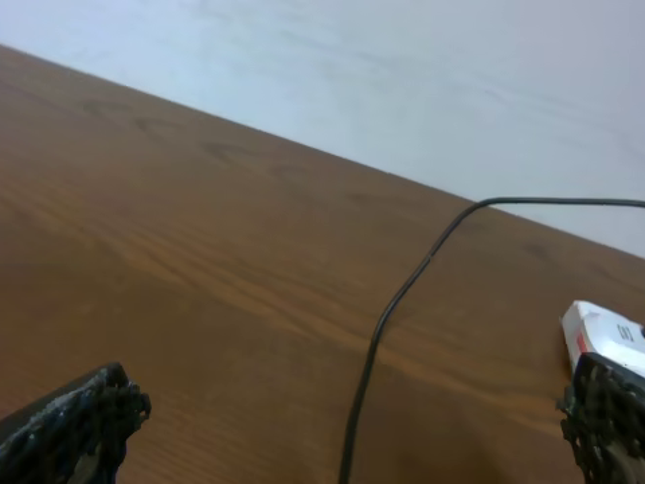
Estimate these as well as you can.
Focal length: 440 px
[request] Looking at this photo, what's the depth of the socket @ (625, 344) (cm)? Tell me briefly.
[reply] 30.0 centimeters, roughly.
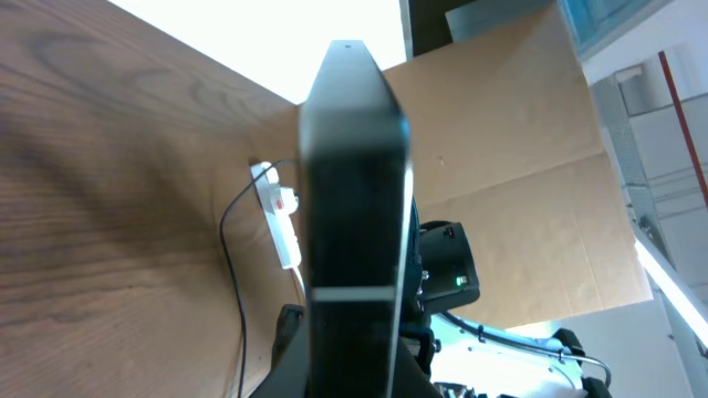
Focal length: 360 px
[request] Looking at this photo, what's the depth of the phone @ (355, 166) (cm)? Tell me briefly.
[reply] 4.7 centimeters, roughly.
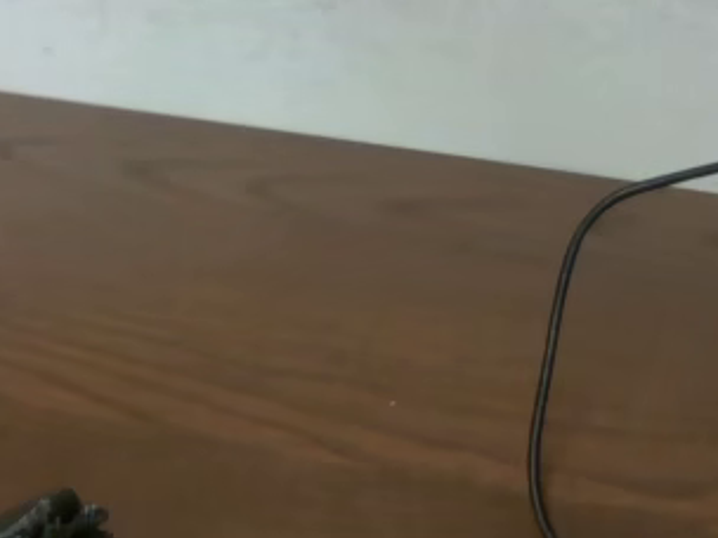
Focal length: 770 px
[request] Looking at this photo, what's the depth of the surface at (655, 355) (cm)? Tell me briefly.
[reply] 38.6 centimeters, roughly.
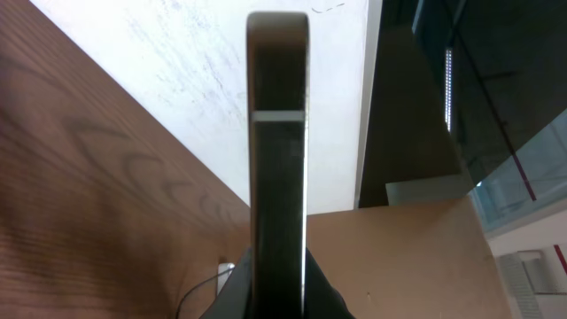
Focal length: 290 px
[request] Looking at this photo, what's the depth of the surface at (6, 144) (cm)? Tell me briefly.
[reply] 26.0 centimeters, roughly.
